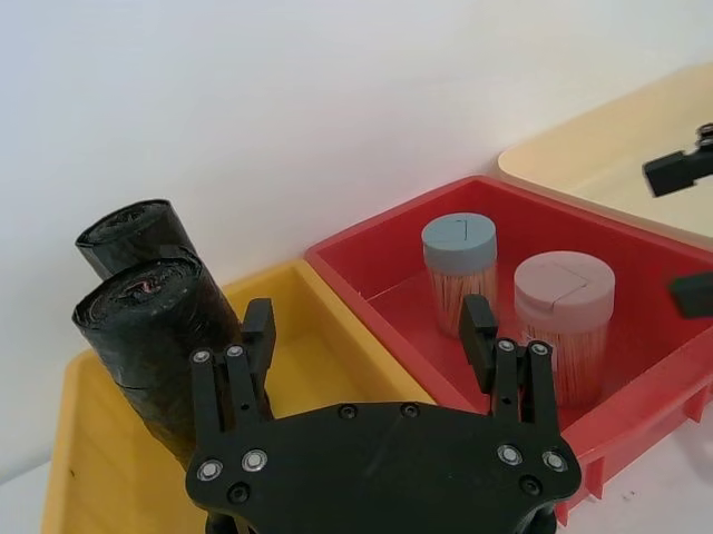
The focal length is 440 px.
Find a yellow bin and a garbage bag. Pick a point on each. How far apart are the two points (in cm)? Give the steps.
Yellow bin: pixel (302, 368), depth ≈ 34.2 cm
Garbage bag: pixel (157, 335), depth ≈ 14.5 cm
Offset across the image ≈ 6.1 cm
Depth offset = 34.2 − 14.5 = 19.7 cm
Distance = √(offset across the image² + depth offset²) = √(6.1² + 19.7²) = 20.6 cm
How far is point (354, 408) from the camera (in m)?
0.10
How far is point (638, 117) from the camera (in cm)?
50.2
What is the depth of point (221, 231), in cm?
32.7
